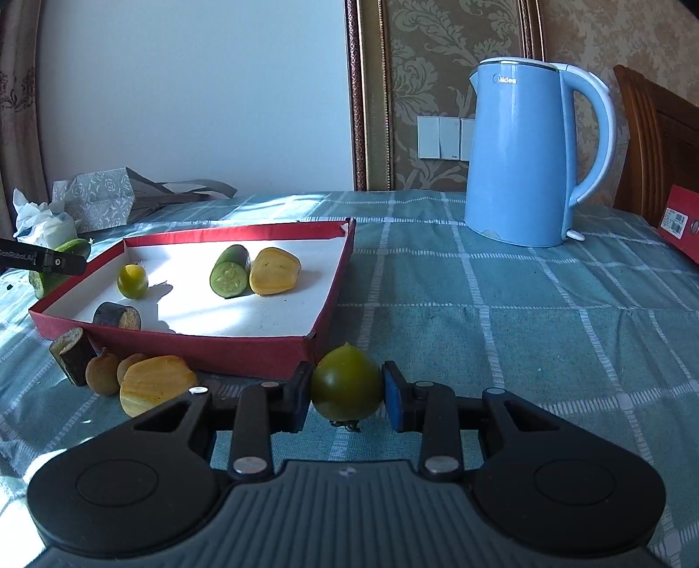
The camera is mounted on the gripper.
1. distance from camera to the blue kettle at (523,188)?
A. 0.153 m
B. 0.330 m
B
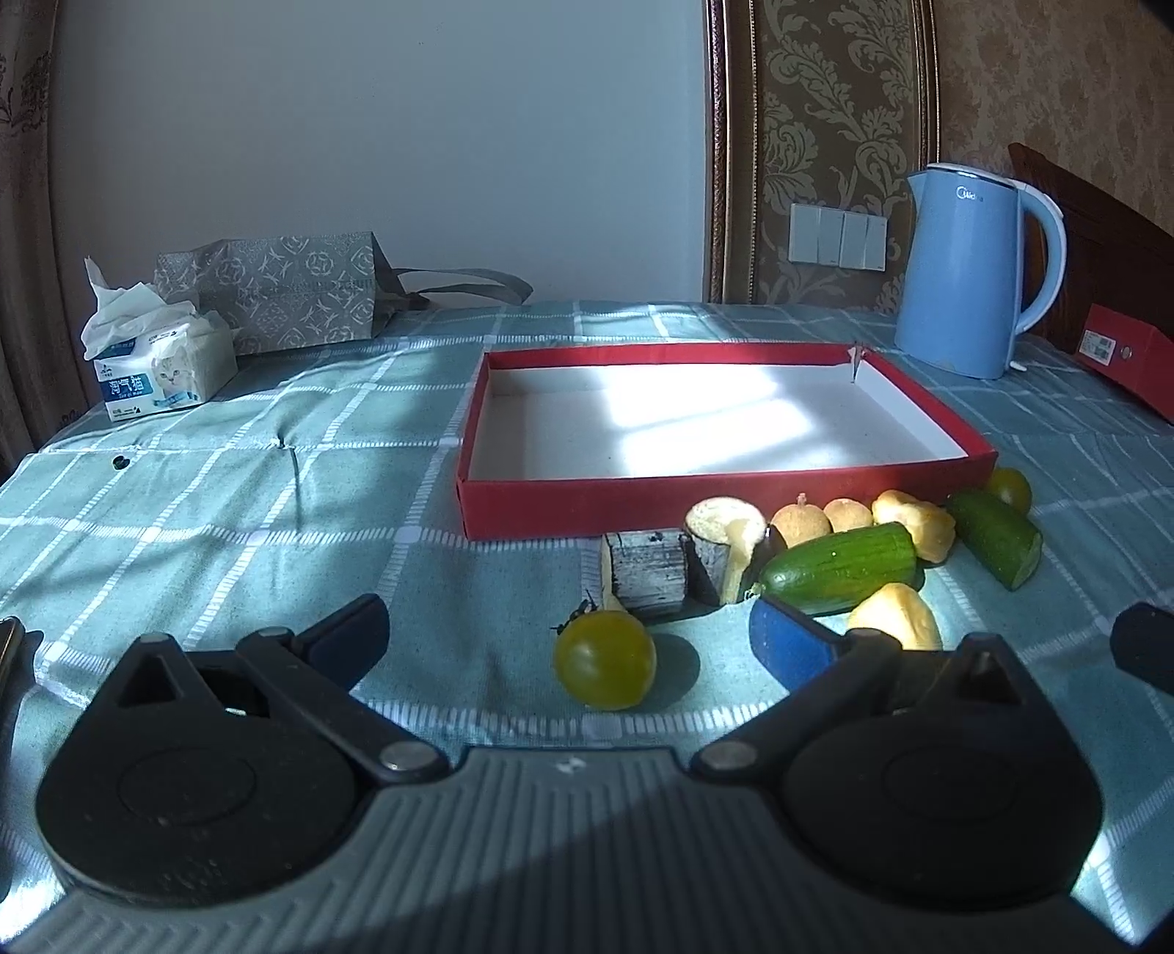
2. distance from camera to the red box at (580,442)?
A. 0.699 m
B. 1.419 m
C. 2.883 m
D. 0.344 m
D
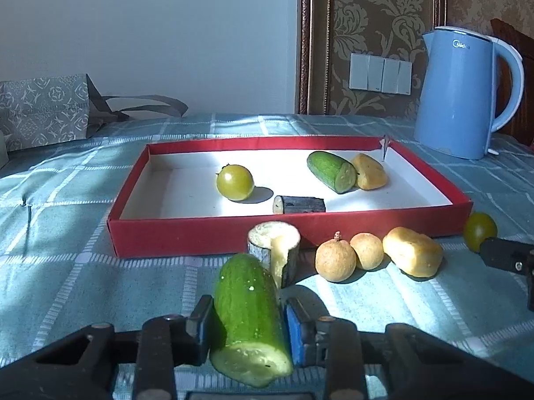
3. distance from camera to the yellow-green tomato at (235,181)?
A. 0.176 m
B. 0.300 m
B
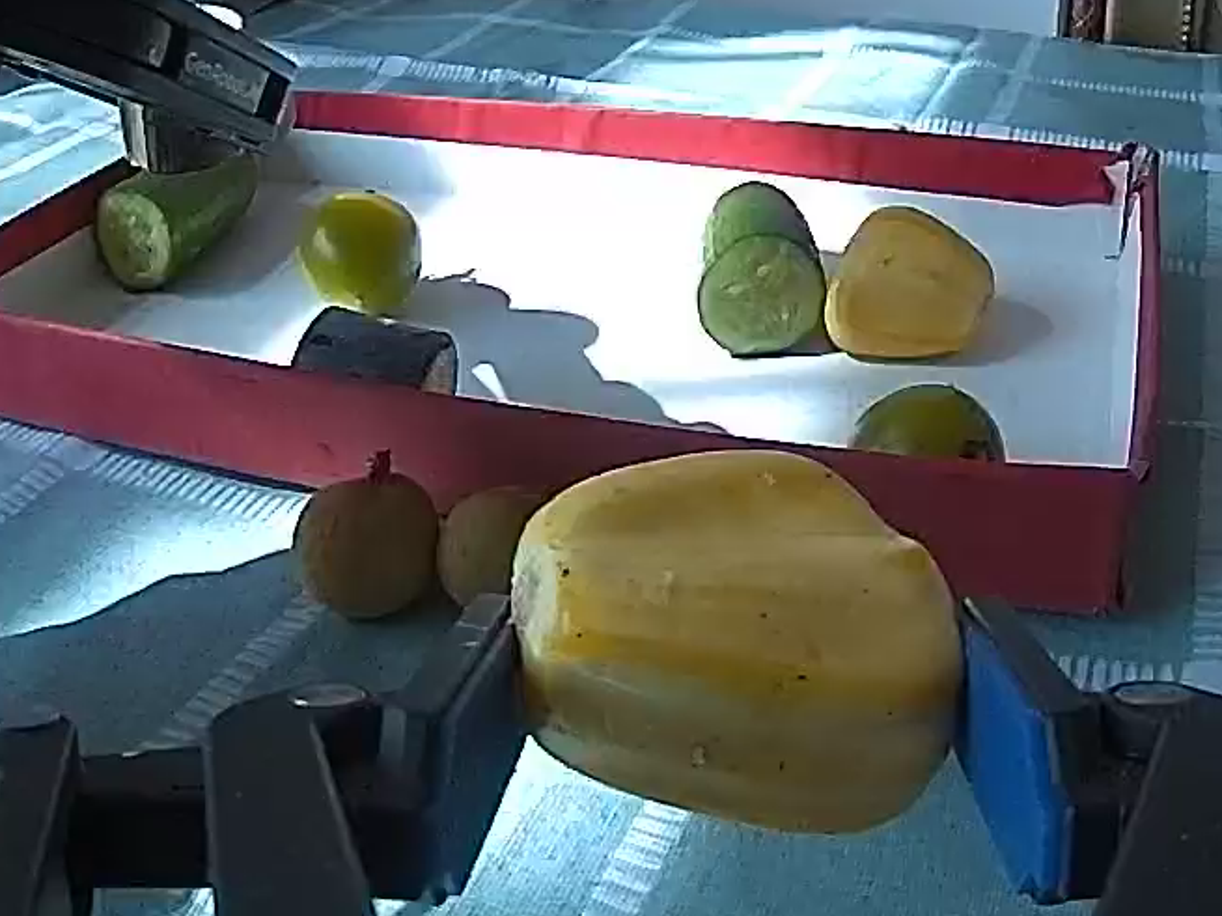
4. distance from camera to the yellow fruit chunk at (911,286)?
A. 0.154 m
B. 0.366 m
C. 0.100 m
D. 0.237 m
B
